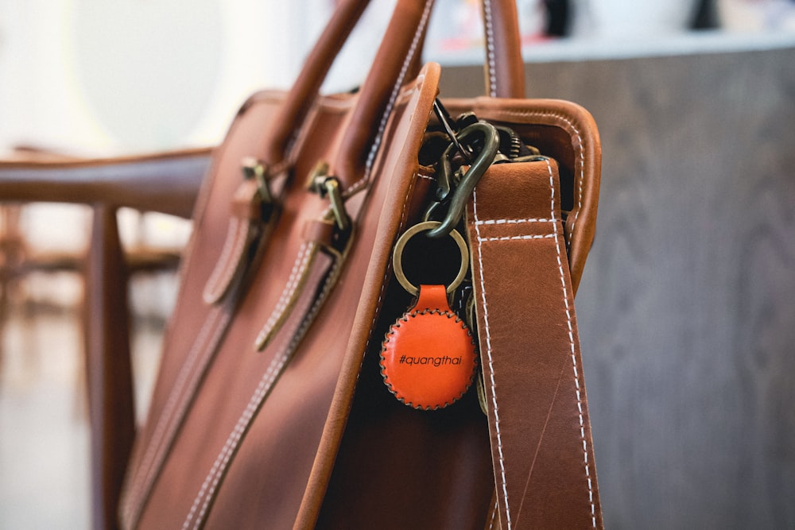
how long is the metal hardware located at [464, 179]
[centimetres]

5.3 centimetres

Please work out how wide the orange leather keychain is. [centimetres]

3.7 centimetres

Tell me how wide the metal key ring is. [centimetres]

3.2 centimetres

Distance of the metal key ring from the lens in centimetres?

30.5 centimetres

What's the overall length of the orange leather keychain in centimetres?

7.9 centimetres

